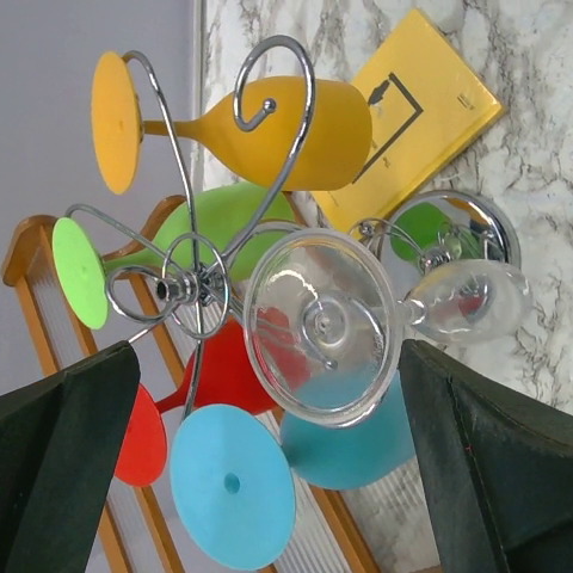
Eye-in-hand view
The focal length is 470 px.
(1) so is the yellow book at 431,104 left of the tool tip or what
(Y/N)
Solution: N
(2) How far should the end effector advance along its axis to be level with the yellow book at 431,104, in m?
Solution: 0.362
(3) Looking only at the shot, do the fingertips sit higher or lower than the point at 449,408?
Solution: higher
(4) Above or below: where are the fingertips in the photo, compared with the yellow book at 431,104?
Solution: below
